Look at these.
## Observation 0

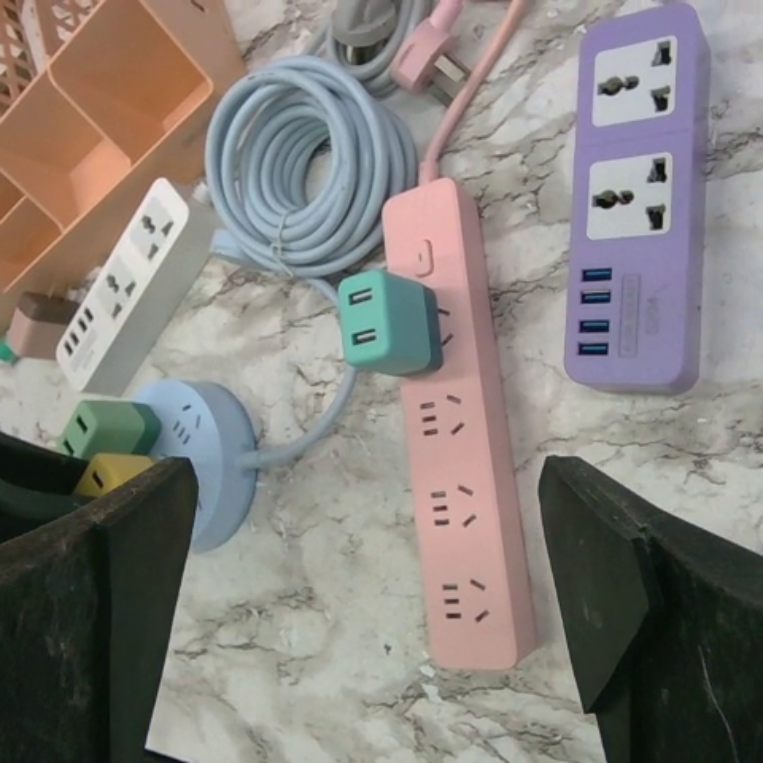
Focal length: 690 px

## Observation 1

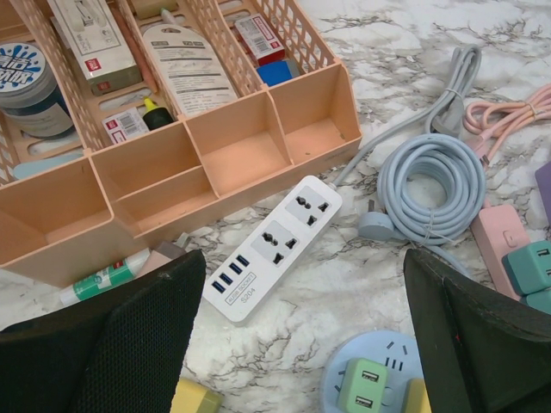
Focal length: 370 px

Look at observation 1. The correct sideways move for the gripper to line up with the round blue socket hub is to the right.
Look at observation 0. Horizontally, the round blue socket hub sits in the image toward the left.
